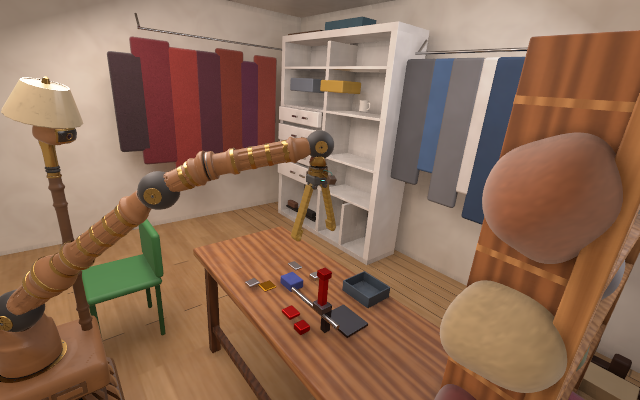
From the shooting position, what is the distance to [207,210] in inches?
172.15

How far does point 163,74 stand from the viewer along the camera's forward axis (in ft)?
10.735

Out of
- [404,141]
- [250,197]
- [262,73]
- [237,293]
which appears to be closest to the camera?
[237,293]

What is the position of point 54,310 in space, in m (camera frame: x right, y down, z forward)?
(-2.053, 0.854, 2.465)

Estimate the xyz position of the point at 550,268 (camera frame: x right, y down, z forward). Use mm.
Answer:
(559, 166, 773)

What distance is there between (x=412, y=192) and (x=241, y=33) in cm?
284.9

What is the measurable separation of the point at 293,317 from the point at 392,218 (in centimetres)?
225.8

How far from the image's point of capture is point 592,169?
1.999 ft

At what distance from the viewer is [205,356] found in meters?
2.151

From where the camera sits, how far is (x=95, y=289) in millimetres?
1958

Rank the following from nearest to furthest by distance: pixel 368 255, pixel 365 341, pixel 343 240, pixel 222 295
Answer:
pixel 365 341 < pixel 222 295 < pixel 368 255 < pixel 343 240

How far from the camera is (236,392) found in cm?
191.7

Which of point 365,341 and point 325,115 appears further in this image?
point 325,115

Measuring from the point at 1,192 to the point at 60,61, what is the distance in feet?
4.422

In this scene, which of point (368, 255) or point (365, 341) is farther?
point (368, 255)

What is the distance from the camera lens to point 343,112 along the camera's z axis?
3.406 metres

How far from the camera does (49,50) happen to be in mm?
2914

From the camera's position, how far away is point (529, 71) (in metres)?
0.740

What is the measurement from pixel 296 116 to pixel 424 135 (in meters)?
1.586

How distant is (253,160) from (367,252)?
2.550 m

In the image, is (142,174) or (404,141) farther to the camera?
(142,174)

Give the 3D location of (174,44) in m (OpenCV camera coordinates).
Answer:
(-1.613, -1.724, 3.534)

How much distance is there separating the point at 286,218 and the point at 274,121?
1333 mm
